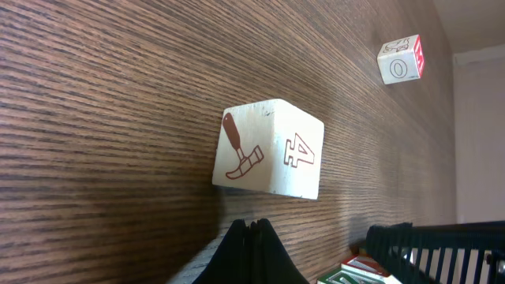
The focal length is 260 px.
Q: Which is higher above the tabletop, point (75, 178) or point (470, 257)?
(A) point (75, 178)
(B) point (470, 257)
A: B
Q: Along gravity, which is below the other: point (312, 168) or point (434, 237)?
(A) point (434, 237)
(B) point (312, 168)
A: B
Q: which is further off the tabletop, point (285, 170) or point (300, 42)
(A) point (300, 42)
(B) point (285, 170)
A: B
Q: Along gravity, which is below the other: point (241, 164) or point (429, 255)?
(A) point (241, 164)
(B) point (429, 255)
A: A
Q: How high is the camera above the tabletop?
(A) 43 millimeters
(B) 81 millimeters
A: B
